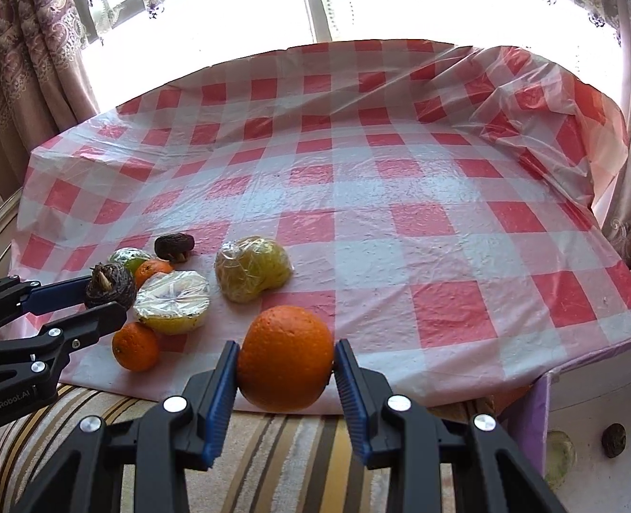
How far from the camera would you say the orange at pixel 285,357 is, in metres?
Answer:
The depth is 0.097 m.
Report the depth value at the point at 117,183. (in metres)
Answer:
Around 0.437 m.
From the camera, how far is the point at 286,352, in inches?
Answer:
The camera is 3.8 in from the point at 286,352.
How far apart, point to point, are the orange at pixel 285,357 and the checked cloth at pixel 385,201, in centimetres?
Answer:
My estimate is 24.1 cm.
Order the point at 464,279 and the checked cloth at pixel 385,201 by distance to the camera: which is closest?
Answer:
The point at 464,279 sits closer.
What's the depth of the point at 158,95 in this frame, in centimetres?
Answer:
That's 54.8 cm.
